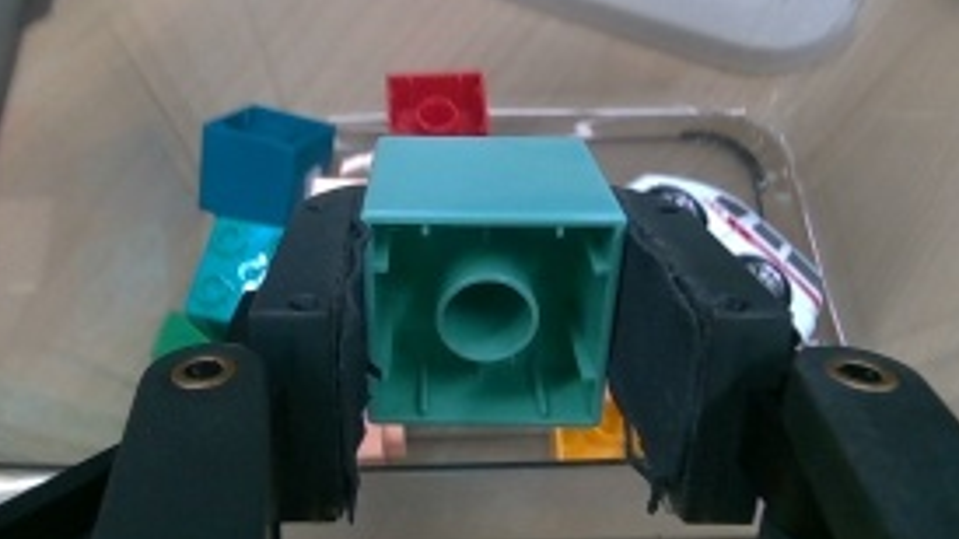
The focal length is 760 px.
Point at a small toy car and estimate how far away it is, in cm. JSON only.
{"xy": [771, 257], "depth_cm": 20.4}
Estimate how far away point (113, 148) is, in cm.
19.0
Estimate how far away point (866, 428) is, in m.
0.062
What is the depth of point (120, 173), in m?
0.193
